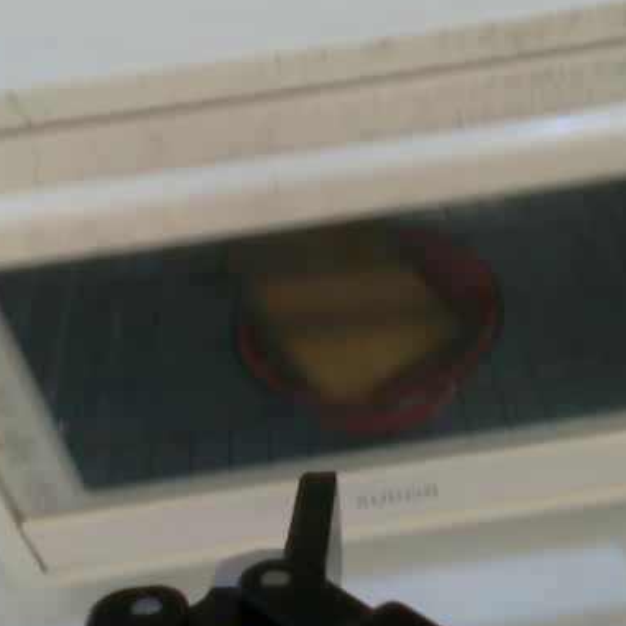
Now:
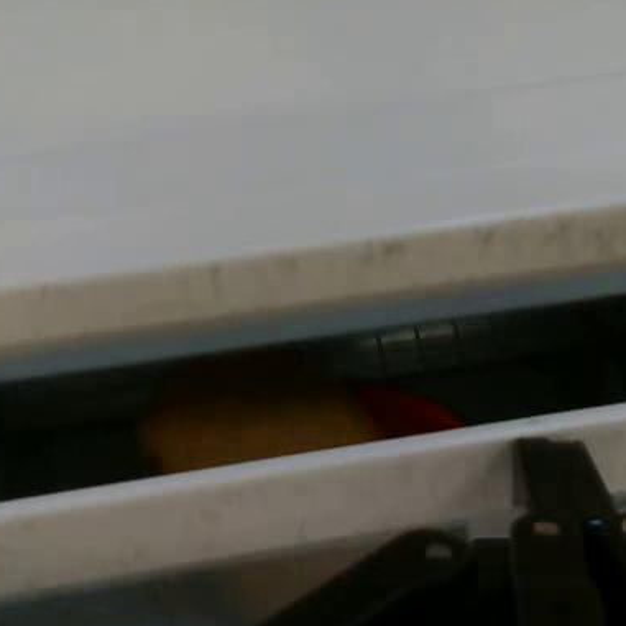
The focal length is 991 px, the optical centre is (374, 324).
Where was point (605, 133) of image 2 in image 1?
out of view
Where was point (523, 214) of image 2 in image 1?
[465, 24]
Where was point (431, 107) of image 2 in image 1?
out of view
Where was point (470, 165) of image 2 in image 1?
out of view
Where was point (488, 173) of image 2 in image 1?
[448, 3]
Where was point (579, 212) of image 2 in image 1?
[500, 22]
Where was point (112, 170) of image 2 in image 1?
[215, 10]
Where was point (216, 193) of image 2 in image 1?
[279, 20]
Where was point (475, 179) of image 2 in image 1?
[439, 7]
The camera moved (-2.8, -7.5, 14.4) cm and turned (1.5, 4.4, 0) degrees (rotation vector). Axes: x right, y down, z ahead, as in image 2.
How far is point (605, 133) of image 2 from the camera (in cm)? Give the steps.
Match in image 1: out of view, so can't triangulate
Estimated depth ≈ 24.4 cm
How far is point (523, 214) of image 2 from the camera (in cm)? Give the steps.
Match in image 1: (465, 24)
Lens distortion: small
Without the rotation = (465, 24) rotated by (-1.5, -4.4, 0) degrees = (388, 53)
Disparity in y = 53 - 214 = -161 px
Pixels from centre = 53 - 324 = -271 px
Depth = (focal length * move down - pixels from centre * move ahead) / disparity = (991 * (-7.5) - (-271) * 14.4) / (-161) = (-7432.5 - (-3902.4)) / (-161) = -3530.1 / (-161) = 21.9 cm
